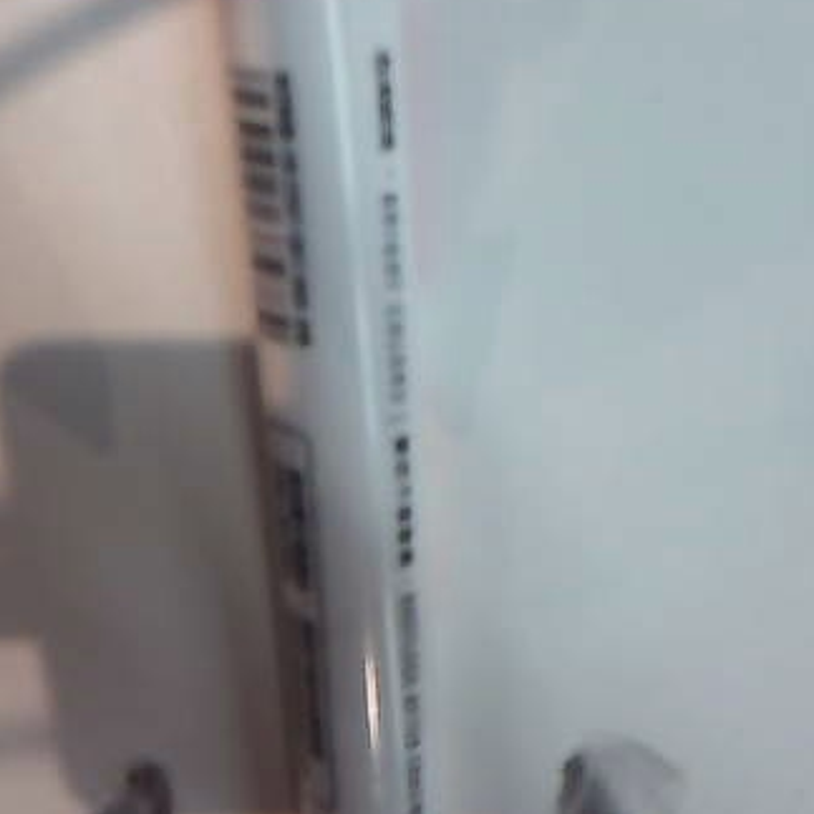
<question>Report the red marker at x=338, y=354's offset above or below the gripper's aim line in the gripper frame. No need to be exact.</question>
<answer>It's 2 cm up in the gripper's frame.</answer>
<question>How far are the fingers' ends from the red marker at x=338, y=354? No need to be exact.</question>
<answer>Looks like 4 cm.</answer>
